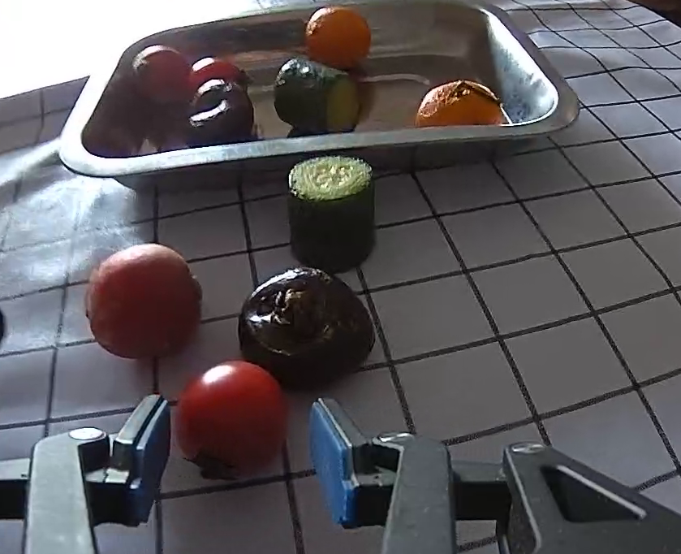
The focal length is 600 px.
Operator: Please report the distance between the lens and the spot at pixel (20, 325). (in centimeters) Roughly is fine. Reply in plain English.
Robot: Looks like 22 centimetres.
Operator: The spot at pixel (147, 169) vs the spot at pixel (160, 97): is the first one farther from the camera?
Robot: No
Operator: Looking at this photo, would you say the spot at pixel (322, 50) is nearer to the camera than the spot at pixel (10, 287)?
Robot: No
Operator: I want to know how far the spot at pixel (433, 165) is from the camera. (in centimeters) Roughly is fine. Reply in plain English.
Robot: The spot at pixel (433, 165) sits about 28 centimetres away.
